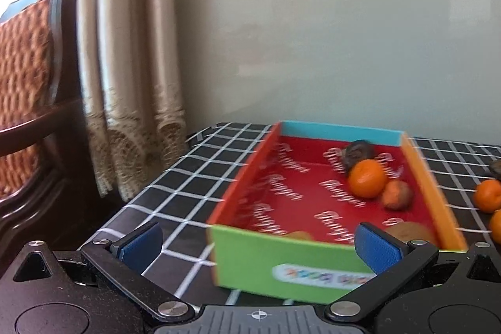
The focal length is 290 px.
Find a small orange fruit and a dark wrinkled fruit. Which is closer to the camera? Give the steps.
Small orange fruit: pixel (367, 177), depth ~ 29.7 cm
Dark wrinkled fruit: pixel (358, 150), depth ~ 35.4 cm
Compare the depths: 29.7 < 35.4
Answer: small orange fruit
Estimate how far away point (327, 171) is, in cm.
37.6
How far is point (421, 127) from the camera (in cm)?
53.3
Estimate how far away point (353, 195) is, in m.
0.321
